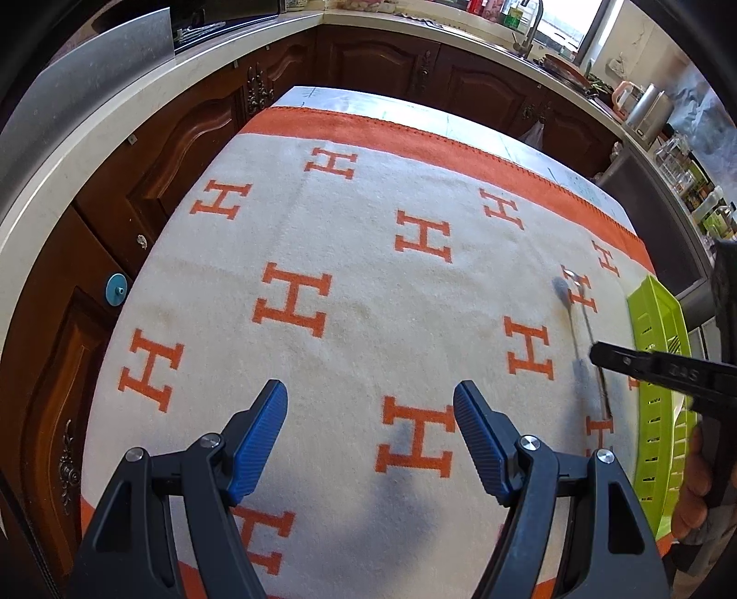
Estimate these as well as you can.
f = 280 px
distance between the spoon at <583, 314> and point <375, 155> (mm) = 261
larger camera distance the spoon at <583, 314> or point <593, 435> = spoon at <583, 314>
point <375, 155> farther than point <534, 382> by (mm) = 79
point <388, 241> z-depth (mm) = 210
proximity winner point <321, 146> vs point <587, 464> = point <587, 464>
